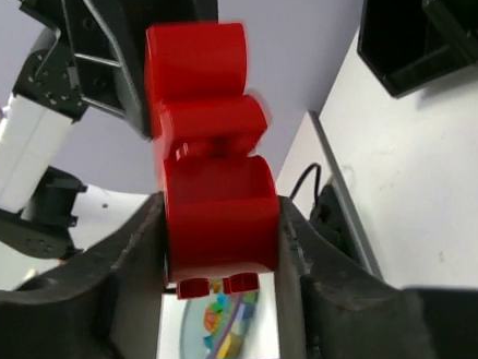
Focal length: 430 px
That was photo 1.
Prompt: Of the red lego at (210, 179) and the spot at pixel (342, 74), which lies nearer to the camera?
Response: red lego at (210, 179)

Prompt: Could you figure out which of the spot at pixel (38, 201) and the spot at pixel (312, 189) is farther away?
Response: spot at pixel (312, 189)

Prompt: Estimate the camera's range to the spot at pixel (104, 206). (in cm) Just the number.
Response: 50.7

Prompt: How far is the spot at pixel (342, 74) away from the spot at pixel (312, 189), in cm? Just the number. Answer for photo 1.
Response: 19.0

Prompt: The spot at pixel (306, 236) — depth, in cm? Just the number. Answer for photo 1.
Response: 10.4

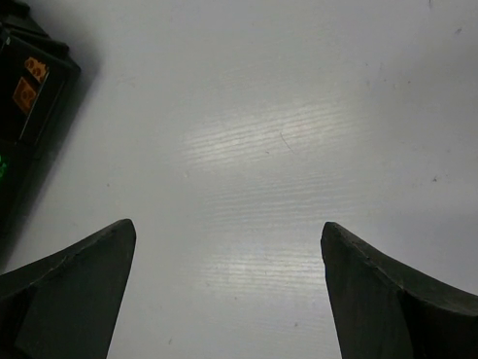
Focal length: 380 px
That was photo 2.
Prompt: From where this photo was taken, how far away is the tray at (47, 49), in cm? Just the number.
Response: 40.1

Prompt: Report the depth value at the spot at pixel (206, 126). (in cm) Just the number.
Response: 35.1

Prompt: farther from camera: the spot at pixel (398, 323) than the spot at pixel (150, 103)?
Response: No

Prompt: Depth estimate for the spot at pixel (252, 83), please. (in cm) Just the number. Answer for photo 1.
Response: 74.9

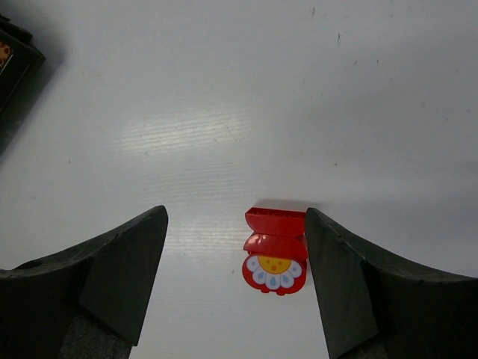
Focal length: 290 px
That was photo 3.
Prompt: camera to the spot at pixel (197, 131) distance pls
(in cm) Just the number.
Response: 32.5

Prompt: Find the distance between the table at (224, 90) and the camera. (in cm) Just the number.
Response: 31.5

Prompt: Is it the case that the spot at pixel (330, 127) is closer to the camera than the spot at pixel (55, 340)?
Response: No

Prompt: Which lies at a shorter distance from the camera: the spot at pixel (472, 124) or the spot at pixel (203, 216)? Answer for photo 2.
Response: spot at pixel (472, 124)

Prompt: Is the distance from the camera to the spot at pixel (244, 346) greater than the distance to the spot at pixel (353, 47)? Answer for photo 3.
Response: Yes

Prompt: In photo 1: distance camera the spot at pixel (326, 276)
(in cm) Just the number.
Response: 7.9

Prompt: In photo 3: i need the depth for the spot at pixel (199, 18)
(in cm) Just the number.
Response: 31.4

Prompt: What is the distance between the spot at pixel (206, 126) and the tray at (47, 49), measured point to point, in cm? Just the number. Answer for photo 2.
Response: 20.0

